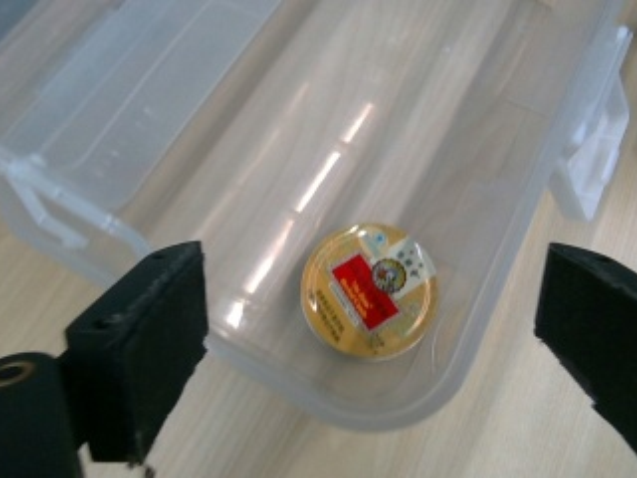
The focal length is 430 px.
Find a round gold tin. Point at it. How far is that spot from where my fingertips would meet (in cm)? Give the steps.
Where the fingertips would meet: at (373, 264), depth: about 11.2 cm
Round gold tin: at (371, 291), depth: about 21.7 cm
Forward = object depth - fingertip depth = 21.7 - 11.2 = 10.5 cm
Right of the fingertips: about 0.9 cm
Down from the fingertips: about 2.0 cm
Total distance = sqrt(forward^2 + right^2 + down^2) = sqrt(10.5^2 + 0.9^2 + 2.0^2) = 10.7 cm
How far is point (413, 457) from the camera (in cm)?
21.5
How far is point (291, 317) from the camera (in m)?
0.24
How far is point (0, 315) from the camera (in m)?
0.25
